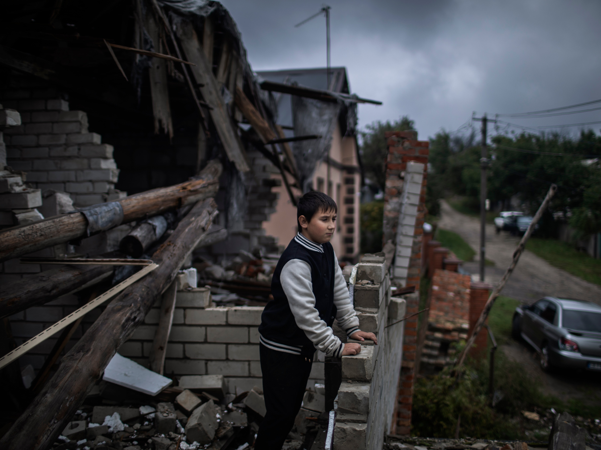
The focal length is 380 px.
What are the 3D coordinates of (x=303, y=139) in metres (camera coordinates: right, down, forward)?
(0.06, -1.38, 6.01)

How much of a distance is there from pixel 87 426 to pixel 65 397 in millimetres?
1255

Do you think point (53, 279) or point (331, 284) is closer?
point (331, 284)

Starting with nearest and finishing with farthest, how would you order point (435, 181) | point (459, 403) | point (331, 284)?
point (331, 284) → point (459, 403) → point (435, 181)

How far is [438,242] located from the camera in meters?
12.2

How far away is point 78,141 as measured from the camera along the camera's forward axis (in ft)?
14.2

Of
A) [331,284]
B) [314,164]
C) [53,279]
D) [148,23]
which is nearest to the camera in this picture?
[331,284]

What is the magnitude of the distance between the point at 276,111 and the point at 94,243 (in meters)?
4.41

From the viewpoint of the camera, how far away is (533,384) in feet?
21.2

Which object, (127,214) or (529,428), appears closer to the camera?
(127,214)

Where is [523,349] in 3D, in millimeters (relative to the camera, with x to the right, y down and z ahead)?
(5441, 3037, 8980)

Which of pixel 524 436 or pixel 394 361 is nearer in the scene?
pixel 394 361

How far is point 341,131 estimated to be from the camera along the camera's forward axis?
1485 cm

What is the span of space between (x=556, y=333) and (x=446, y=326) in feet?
7.63

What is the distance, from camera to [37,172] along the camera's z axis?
450cm

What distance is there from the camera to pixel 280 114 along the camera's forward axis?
11531mm

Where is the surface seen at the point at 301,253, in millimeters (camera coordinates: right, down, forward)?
(5, 152, 2009)

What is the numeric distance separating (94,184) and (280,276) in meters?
3.37

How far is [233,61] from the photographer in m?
5.74

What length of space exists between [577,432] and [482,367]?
15.0 ft

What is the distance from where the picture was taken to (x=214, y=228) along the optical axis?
578 cm

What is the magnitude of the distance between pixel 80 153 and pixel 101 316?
2520 millimetres

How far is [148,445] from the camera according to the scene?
2.88m
